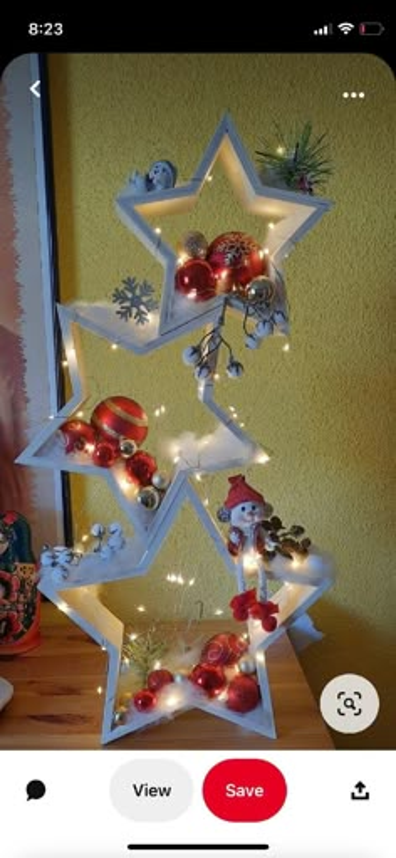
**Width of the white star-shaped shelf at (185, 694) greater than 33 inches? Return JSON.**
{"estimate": false}

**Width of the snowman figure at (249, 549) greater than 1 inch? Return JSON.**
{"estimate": true}

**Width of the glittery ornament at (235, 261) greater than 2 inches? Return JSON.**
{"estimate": true}

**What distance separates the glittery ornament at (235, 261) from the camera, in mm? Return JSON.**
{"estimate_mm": 1498}

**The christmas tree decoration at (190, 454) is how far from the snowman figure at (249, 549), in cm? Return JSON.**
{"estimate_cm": 14.9}

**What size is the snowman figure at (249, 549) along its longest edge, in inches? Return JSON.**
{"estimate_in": 8.2}

